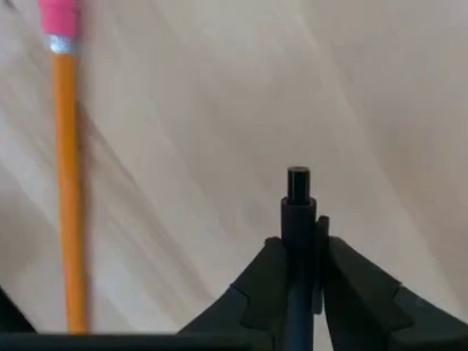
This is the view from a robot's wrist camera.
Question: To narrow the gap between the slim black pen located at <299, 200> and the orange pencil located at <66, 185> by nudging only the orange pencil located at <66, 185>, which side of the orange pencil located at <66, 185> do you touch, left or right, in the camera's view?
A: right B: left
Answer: B

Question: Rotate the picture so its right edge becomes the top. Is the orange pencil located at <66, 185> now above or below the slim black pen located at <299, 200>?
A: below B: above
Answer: A

